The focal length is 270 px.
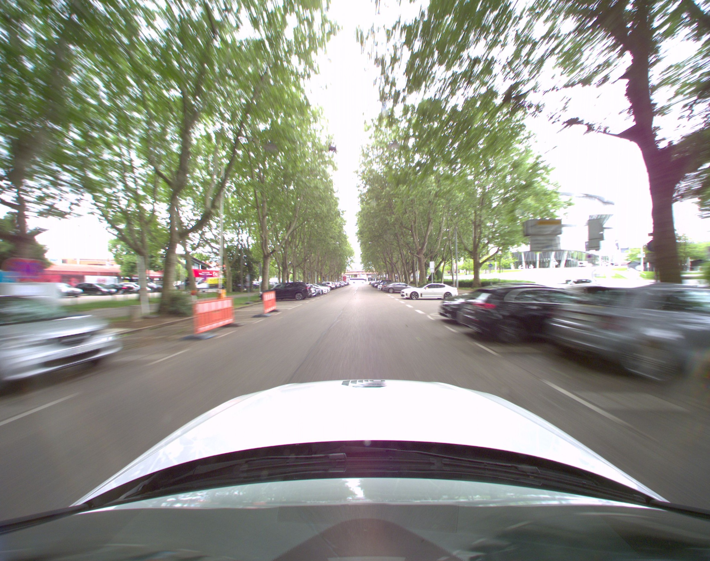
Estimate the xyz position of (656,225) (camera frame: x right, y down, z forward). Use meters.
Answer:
(7.58, -1.34, 6.79)

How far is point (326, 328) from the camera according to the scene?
28.5ft

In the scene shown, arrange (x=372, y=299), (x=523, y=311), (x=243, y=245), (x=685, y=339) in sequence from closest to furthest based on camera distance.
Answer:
(x=685, y=339), (x=523, y=311), (x=372, y=299), (x=243, y=245)

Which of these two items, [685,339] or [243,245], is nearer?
[685,339]

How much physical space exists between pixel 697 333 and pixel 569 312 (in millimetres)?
1567

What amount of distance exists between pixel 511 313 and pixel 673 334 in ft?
8.36

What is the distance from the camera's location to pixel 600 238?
10.7m

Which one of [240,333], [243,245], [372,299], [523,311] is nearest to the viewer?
[523,311]

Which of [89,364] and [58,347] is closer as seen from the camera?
[58,347]

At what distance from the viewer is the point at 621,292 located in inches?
181

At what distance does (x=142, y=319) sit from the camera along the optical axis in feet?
41.8

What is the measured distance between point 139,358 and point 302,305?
41.0 feet

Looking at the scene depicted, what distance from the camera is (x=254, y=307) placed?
18.7m

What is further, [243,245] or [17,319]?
[243,245]

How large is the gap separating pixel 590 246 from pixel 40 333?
53.2 feet

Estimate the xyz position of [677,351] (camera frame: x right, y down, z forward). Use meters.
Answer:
(5.02, 1.13, 4.19)

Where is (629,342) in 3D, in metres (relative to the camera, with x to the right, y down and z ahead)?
(4.26, 1.00, 4.20)

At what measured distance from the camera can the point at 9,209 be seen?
28653 millimetres

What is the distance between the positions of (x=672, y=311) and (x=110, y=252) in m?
61.6

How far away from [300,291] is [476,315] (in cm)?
1883

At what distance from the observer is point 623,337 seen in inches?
165

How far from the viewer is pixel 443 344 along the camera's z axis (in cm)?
631

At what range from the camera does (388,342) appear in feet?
21.5
